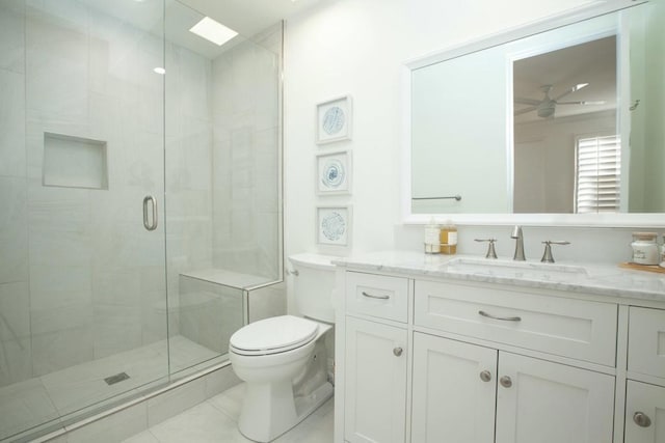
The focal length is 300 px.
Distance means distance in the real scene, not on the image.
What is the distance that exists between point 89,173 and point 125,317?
95cm

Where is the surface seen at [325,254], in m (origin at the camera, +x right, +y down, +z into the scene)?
(-0.04, 0.21, 1.92)

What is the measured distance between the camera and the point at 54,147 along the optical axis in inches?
67.4

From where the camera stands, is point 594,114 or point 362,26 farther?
point 362,26

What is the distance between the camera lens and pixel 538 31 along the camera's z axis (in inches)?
48.6

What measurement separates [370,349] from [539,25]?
58.4 inches

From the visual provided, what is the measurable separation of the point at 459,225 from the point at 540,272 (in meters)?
0.45

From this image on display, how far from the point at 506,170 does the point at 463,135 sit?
10.5 inches

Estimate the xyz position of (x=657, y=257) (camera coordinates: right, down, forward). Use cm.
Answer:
(105, 12, 96)

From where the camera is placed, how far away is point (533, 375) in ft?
2.80

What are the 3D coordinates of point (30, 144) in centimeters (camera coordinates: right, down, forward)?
(-164, -42, 161)

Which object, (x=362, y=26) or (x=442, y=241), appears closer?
(x=442, y=241)

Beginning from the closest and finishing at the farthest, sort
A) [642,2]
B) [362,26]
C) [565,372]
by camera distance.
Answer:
[565,372], [642,2], [362,26]

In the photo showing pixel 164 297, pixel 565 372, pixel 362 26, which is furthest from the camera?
pixel 164 297

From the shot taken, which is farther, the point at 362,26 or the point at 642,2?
the point at 362,26

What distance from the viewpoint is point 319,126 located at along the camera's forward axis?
1.92m

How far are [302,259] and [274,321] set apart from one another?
0.37 metres

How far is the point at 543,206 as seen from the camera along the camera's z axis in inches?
48.6

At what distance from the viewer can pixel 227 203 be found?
89.9 inches

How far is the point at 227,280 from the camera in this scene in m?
2.12

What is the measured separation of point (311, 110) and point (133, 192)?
129 centimetres

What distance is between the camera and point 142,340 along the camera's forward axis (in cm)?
199

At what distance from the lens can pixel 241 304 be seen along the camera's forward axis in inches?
76.2
